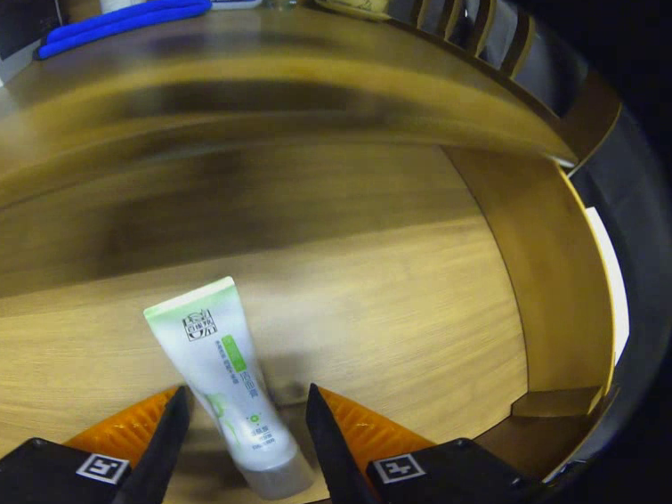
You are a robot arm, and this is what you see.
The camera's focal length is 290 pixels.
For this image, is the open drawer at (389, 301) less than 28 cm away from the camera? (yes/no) yes
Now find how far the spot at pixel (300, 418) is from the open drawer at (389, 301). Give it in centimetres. Around 9.8 cm, point to point.
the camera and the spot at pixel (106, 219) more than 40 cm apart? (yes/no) no
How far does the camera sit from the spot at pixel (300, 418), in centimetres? Roughly 13.9 cm from the viewpoint.
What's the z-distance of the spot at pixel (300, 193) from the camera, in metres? It's 0.199 m away.
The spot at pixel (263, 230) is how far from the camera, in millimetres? 179 mm, roughly.
